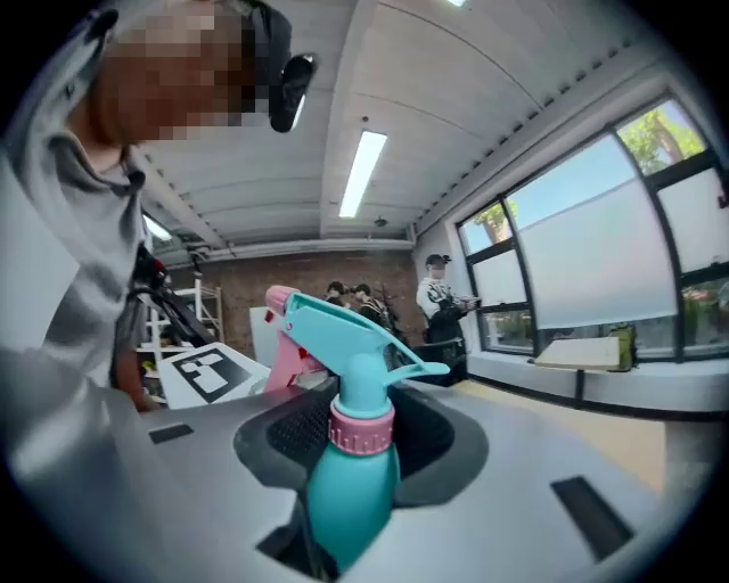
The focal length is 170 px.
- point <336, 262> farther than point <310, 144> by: 196 cm
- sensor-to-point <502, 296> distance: 207 cm
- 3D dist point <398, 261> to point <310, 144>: 274 cm
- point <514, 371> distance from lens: 167 cm
